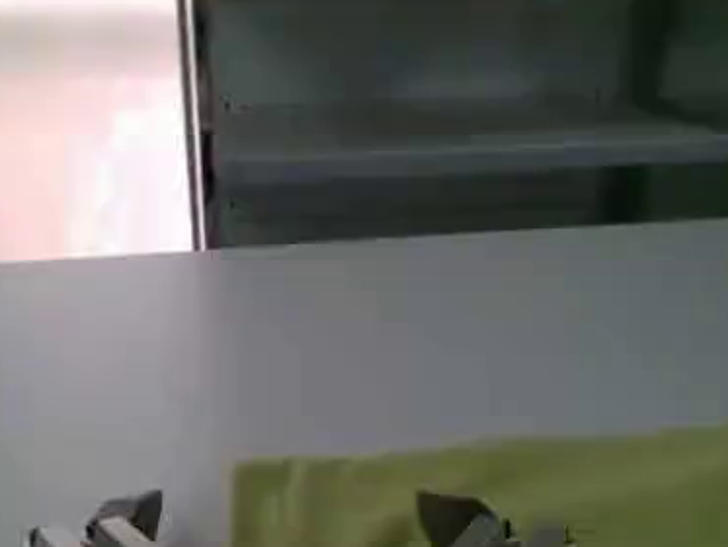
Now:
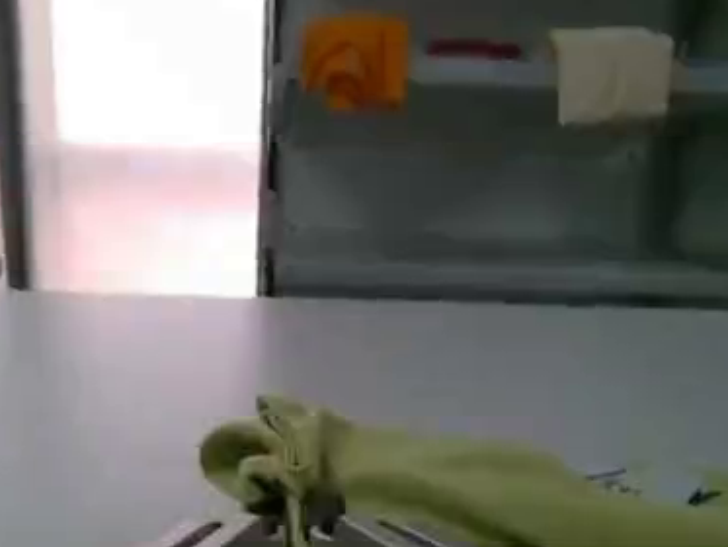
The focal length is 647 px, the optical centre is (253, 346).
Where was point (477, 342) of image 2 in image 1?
[538, 316]
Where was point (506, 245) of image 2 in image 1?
[476, 109]
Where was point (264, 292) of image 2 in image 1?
[203, 199]
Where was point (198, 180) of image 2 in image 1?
[104, 49]
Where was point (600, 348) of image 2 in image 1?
[709, 310]
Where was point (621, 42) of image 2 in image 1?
out of view
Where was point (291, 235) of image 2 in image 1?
[226, 115]
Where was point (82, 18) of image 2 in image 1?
out of view
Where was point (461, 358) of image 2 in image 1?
[531, 357]
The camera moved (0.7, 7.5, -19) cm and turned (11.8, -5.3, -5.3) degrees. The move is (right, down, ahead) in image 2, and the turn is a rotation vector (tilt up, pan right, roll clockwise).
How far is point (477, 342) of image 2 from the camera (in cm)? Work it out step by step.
Match in image 1: (538, 316)
Lens distortion: small
With the camera's turn undone = (538, 316) rotated by (-11.8, 5.3, 5.3) degrees = (614, 483)
Parallax in y = 483 - 342 = 141 px
Pixels from centre = 483 - 346 = 137 px
Depth = (focal length × move down - pixels from centre × move ahead) / parallax = (647 × 7.5 - 137 × (-19)) / 141 = (4852.5 - (-2603)) / 141 = 7455.5 / 141 = 52.9 cm
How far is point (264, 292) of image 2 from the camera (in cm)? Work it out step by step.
Match in image 1: (203, 199)
Lens distortion: small
With the camera's turn undone = (203, 199) rotated by (-11.8, 5.3, 5.3) degrees = (271, 334)
Parallax in y = 334 - 292 = 42 px
Pixels from centre = 334 - 346 = -12 px
Depth = (focal length × move down - pixels from centre × move ahead) / parallax = (647 × 7.5 - (-12) × (-19)) / 42 = (4852.5 - 228) / 42 = 4624.5 / 42 = 110.1 cm
